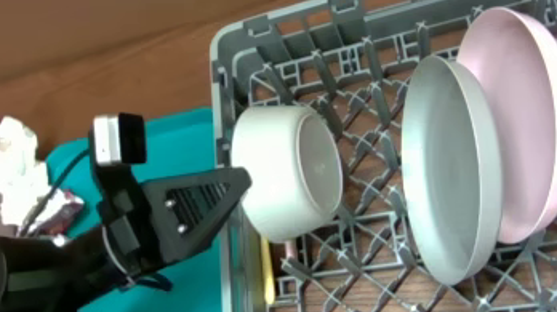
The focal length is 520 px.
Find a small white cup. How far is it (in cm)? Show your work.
Location: (284, 143)
Endpoints: (272, 108), (302, 232)
Span in the image = √((302 − 272)² + (232 − 108)²) = 128 px
Physical span ≈ 10.6 cm
Depth = focal length × physical span ÷ span in the image = 520 × 10.6 ÷ 128 = 43.1 cm
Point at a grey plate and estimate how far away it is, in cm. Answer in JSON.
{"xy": [452, 141], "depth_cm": 43.1}
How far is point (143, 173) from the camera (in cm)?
68.3
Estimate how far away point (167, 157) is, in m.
0.674
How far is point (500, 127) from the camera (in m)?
0.443
